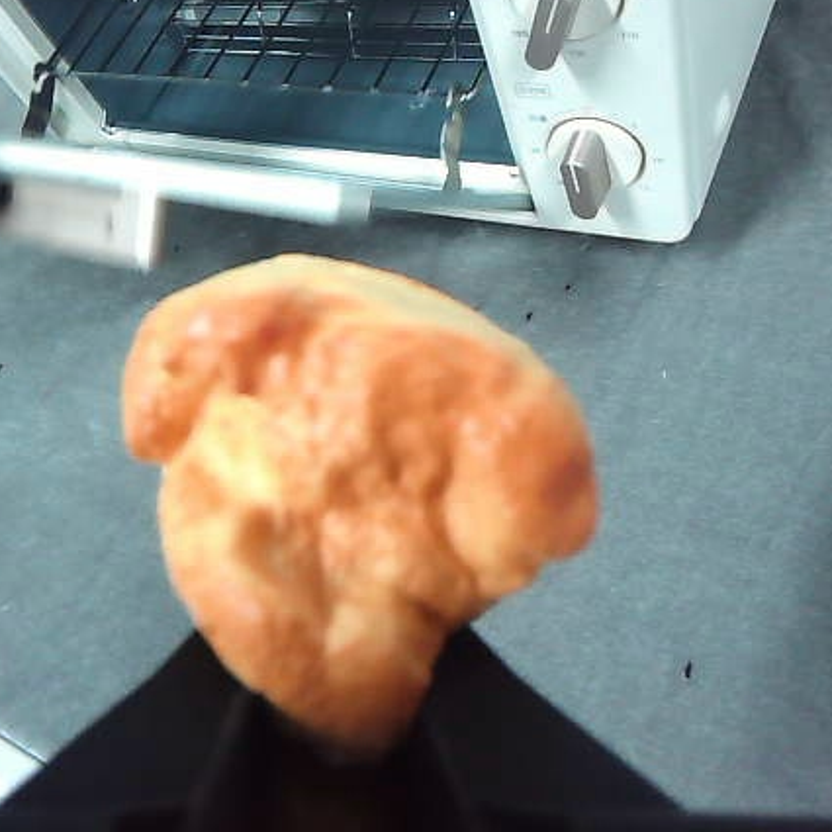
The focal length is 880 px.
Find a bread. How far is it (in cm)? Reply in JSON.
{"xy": [351, 468], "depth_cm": 8.0}
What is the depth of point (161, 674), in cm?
8.5
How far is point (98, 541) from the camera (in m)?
0.425
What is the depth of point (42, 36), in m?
0.475
